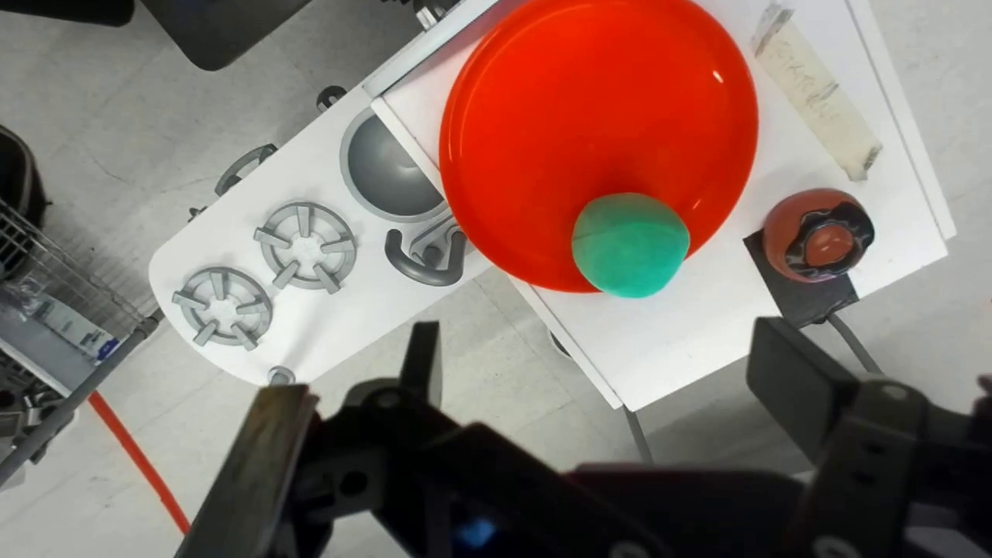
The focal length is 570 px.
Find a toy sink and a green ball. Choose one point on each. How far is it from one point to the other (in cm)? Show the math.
Toy sink: at (391, 166), depth ≈ 77.5 cm
Green ball: at (630, 246), depth ≈ 31.8 cm
Gap across the image ≈ 25.5 cm
Depth gap = 77.5 − 31.8 = 45.7 cm
Distance = √(gap across the image² + depth gap²) = √(25.5² + 45.7²) = 52.3 cm
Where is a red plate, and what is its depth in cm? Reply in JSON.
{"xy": [597, 101], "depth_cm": 33.0}
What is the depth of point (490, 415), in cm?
153.1
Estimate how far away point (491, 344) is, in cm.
142.3
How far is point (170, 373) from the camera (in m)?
1.48
